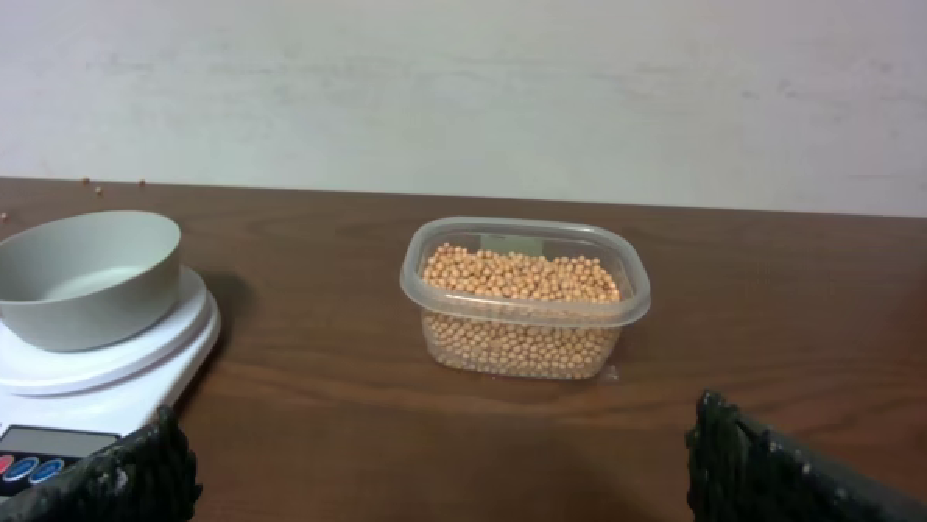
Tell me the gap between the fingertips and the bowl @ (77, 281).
Approximately 373 millimetres.

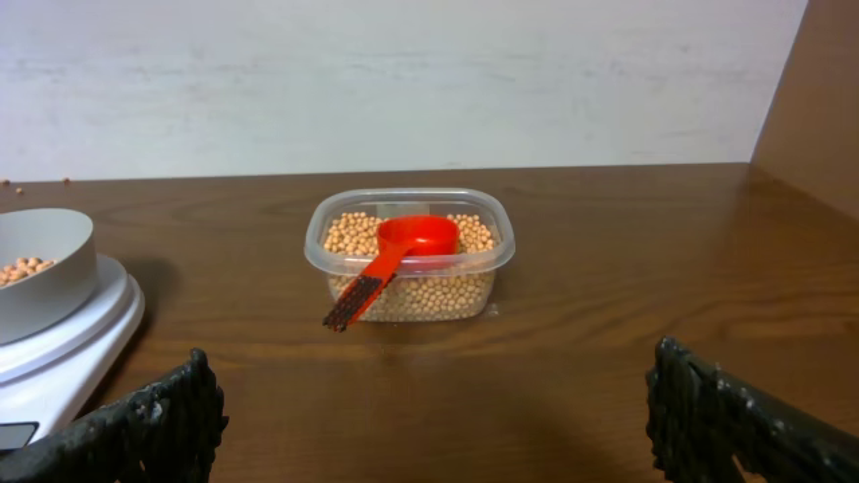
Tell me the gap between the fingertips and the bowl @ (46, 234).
Approximately 383 millimetres.

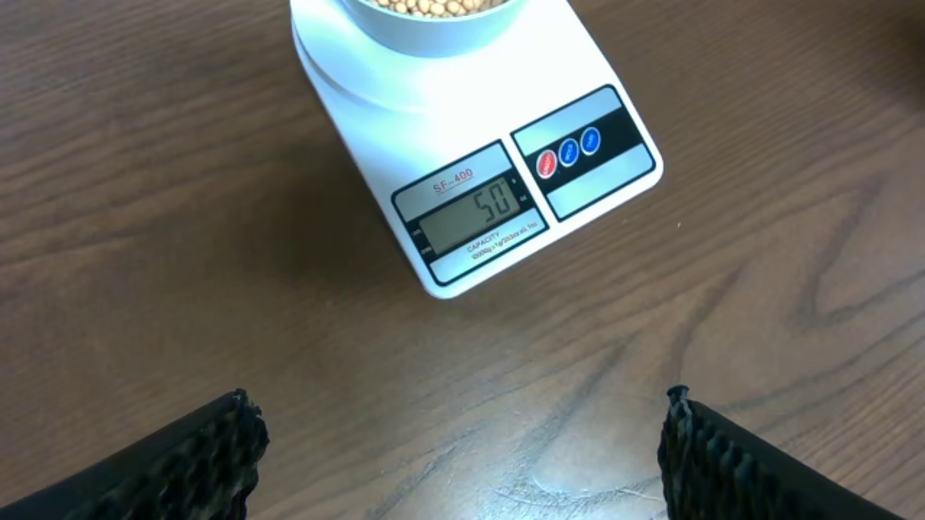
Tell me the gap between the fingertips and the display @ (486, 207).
Approximately 166 millimetres.

